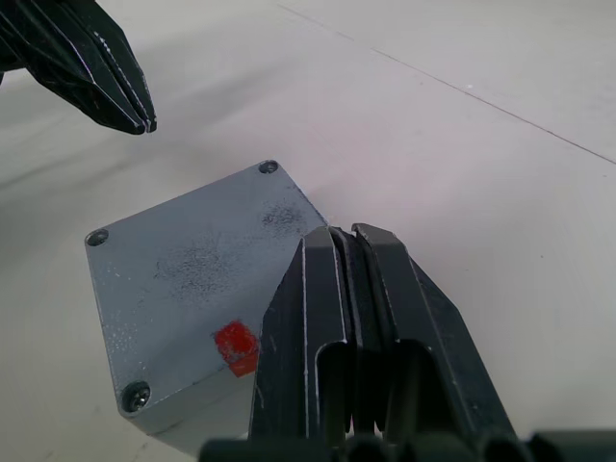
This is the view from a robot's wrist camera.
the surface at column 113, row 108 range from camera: 5 in.
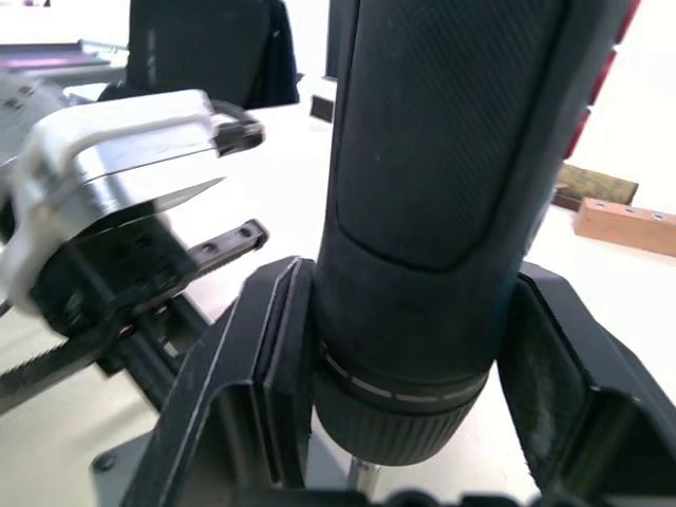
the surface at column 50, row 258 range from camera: 5 in.
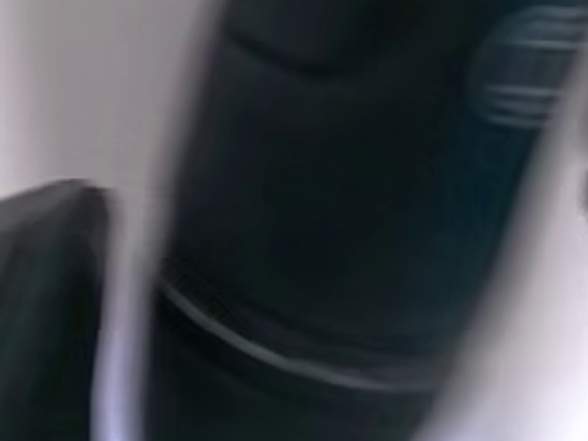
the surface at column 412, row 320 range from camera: 4 in.
